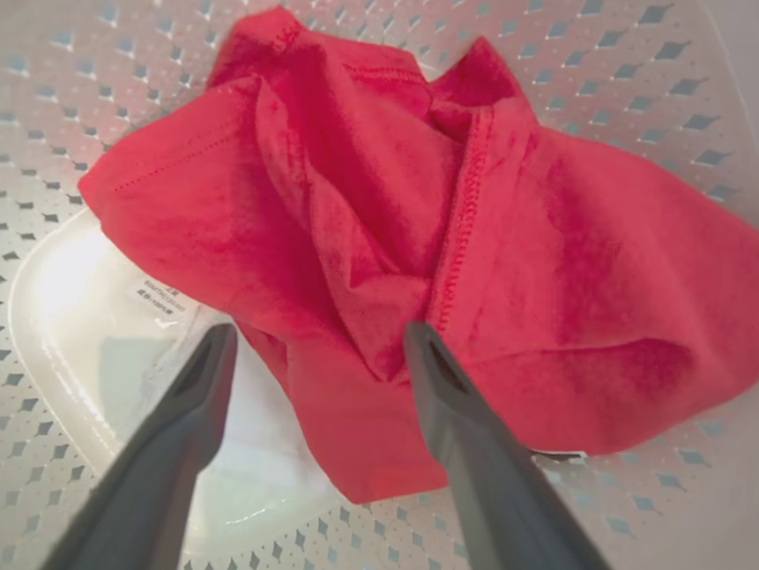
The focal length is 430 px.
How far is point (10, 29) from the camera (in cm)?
10.5
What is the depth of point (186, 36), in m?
0.146
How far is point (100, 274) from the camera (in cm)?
20.4
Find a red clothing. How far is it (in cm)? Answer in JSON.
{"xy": [392, 221], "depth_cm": 12.9}
